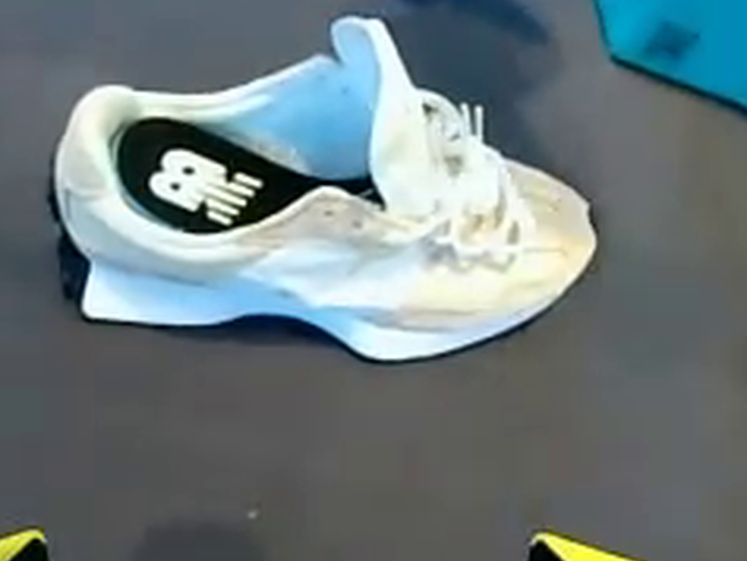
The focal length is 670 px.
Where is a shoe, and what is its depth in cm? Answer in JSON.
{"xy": [310, 209], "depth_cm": 26.2}
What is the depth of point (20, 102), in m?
0.395
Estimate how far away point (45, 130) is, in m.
0.388
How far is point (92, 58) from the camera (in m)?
0.414
